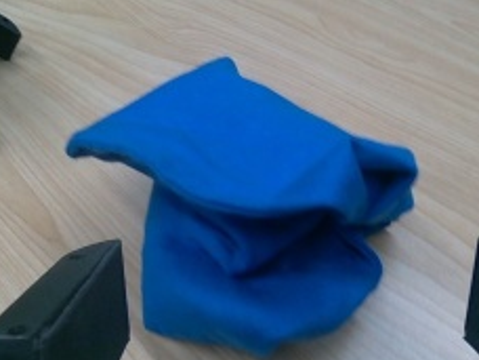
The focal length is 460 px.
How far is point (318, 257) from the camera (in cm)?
16.4
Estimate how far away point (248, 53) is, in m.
0.295
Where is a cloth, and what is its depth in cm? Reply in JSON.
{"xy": [261, 222], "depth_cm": 15.5}
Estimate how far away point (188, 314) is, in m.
0.157
